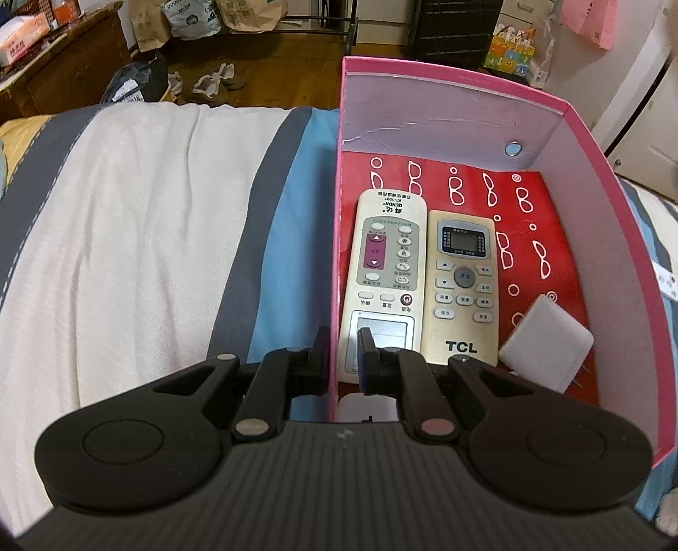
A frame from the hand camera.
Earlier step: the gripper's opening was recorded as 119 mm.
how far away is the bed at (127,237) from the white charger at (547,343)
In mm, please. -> 346
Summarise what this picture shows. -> A black gripper is in front of an open pink-edged box holding remote controls and a white plug-in charger on red patterned fabric, set on striped bedding in a room.
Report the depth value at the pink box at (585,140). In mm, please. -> 194
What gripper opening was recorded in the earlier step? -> 119 mm
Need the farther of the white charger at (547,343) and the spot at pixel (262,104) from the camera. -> spot at pixel (262,104)
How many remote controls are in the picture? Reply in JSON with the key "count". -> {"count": 2}
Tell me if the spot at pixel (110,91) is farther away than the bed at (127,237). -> yes
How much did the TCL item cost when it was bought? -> Can't tell from the photo
